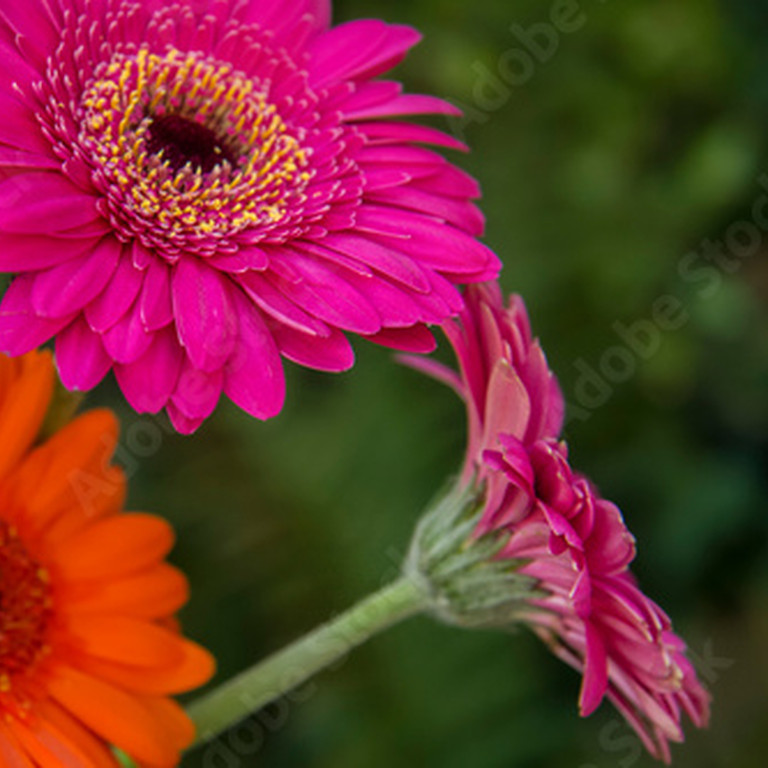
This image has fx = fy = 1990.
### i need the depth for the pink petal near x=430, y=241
approximately 30.9 cm

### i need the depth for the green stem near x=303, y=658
approximately 31.3 cm

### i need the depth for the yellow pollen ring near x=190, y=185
approximately 33.2 cm

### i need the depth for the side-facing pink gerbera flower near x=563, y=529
approximately 28.0 cm

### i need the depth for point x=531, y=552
approximately 30.6 cm

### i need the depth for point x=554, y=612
approximately 31.2 cm

